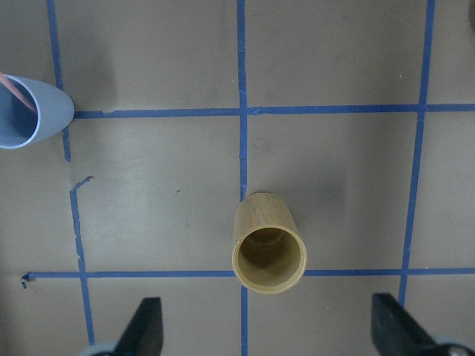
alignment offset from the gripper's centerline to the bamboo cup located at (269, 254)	right 2.8 cm, down 7.1 cm
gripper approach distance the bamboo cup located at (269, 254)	29.3 cm
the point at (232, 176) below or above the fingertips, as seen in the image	above
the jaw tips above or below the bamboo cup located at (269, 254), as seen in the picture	below
